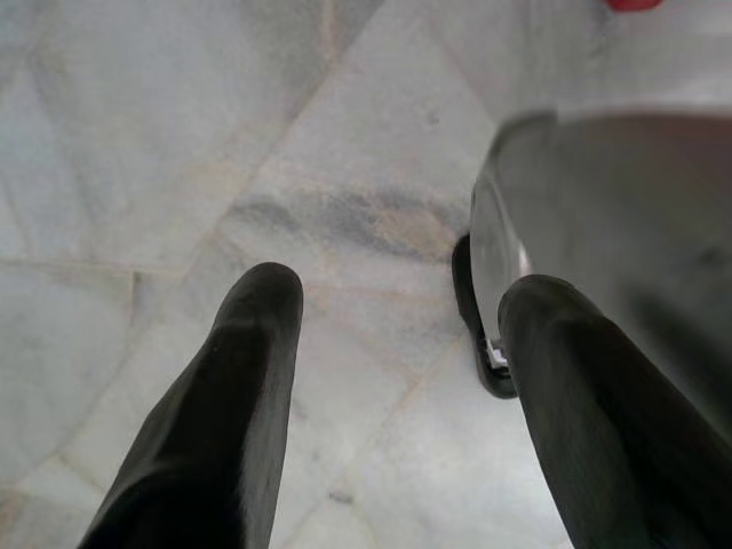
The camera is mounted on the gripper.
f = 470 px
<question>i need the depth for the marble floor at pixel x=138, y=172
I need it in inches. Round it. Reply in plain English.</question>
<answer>The depth of the marble floor at pixel x=138, y=172 is 24in.</answer>
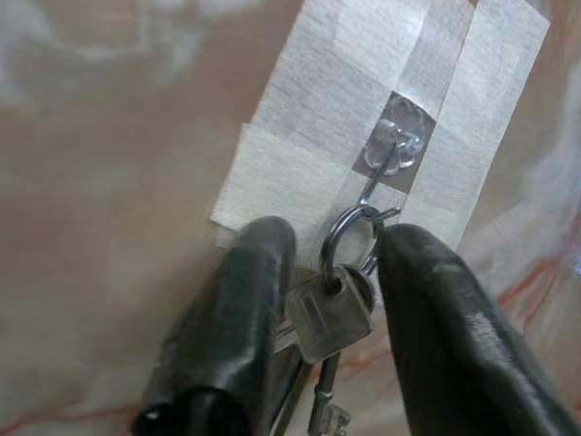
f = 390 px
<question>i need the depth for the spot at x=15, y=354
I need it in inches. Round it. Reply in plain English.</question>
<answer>The depth of the spot at x=15, y=354 is 4in.</answer>
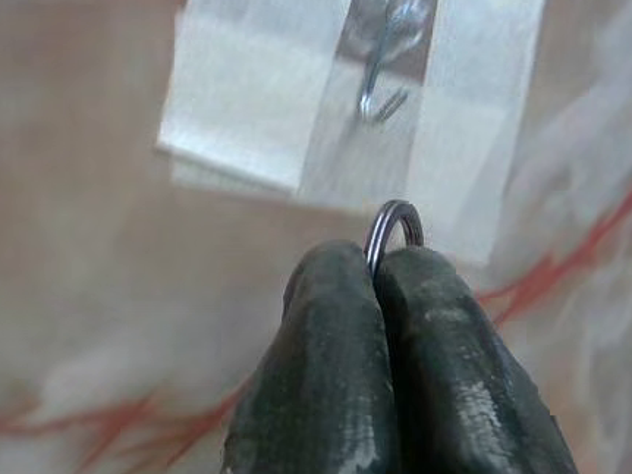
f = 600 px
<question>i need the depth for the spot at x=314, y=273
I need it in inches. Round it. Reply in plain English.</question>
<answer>The depth of the spot at x=314, y=273 is 3in.</answer>
